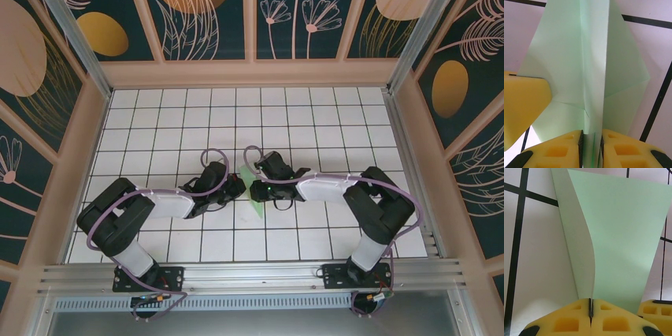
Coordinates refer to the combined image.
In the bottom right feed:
Question: From this vantage point, how far off is the spot at pixel 671,255? Use a full sentence.
Answer: The distance from the camera to the spot at pixel 671,255 is 251 mm.

Question: So which is further, the spot at pixel 540,330 or the spot at pixel 579,292? Use a full sentence.
Answer: Depth comparison of the spot at pixel 540,330 and the spot at pixel 579,292: the farther is the spot at pixel 579,292.

Question: Checking: how far is the spot at pixel 663,171 from my camera right now? Use a full sentence.
Answer: The distance between the lens and the spot at pixel 663,171 is 219 mm.

Question: For this image, is the camera closer to the spot at pixel 596,175 or not, when compared with the spot at pixel 649,172? Reply YES or NO.
Answer: YES

Question: Estimate depth: the spot at pixel 554,210. Use a full sentence.
Answer: Measured from the camera, the spot at pixel 554,210 is 108 mm away.

